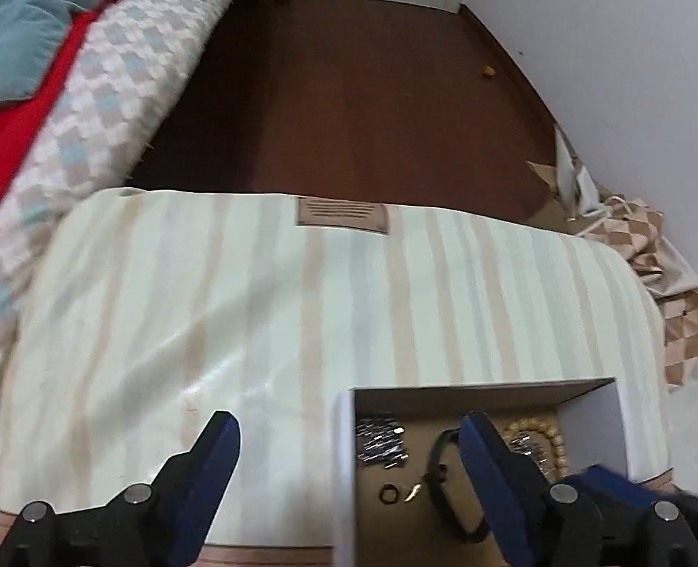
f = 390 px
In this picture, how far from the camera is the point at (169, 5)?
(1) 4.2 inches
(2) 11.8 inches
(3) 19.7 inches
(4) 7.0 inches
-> 3
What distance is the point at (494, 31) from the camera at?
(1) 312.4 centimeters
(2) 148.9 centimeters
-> 2
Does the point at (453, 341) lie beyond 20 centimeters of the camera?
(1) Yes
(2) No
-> 1
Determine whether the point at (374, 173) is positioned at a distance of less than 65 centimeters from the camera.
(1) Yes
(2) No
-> 2
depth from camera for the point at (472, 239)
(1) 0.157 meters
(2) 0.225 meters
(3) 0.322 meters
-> 3
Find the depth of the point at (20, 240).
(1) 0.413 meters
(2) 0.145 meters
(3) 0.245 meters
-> 3
